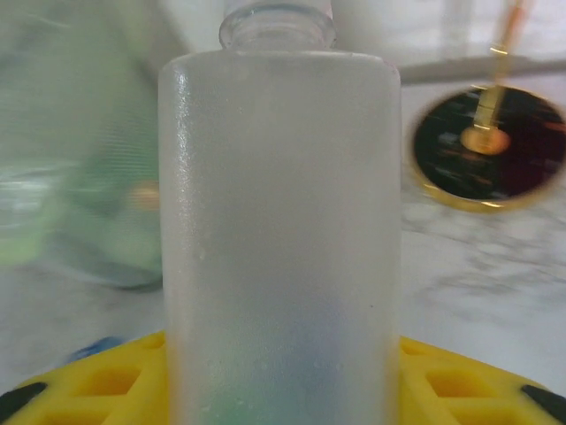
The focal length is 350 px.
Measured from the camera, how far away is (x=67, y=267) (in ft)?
1.056

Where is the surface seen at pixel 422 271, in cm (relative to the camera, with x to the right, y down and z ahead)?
(13.7, 5.5, 34.0)

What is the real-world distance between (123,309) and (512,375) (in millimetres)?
448

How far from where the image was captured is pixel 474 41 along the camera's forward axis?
1.348ft

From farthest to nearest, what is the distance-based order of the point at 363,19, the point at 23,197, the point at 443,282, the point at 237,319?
1. the point at 363,19
2. the point at 443,282
3. the point at 23,197
4. the point at 237,319

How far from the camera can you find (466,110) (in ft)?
1.266

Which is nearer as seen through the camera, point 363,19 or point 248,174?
point 248,174

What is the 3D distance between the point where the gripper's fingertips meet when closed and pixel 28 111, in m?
0.212

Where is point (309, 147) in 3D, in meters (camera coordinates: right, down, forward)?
(0.005, -0.013, 0.066)

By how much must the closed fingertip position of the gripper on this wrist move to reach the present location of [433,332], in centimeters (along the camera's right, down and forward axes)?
(13.5, 6.9, 21.8)

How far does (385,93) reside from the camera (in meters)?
0.071

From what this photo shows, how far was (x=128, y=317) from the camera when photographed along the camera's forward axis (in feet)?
1.393

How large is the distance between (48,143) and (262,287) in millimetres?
225

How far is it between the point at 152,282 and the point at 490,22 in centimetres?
48.9

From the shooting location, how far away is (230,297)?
0.064 meters

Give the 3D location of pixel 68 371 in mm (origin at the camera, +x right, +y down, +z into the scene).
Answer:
(-42, 31, 68)

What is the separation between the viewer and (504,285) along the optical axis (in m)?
0.311

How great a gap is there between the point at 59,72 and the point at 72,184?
0.263 ft

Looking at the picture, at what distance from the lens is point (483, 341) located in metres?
0.296

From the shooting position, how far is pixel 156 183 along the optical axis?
32.5cm

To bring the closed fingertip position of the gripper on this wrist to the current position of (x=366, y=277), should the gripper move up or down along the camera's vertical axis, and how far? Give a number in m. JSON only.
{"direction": "up", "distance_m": 0.024}

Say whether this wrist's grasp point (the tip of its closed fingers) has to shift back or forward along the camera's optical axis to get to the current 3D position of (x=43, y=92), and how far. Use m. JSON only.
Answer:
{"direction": "forward", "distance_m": 0.115}

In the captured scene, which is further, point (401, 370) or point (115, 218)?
point (115, 218)

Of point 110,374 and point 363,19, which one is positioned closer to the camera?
point 110,374

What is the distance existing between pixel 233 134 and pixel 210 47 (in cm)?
50.7

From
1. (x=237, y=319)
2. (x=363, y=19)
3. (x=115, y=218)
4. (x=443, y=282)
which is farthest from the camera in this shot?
(x=363, y=19)
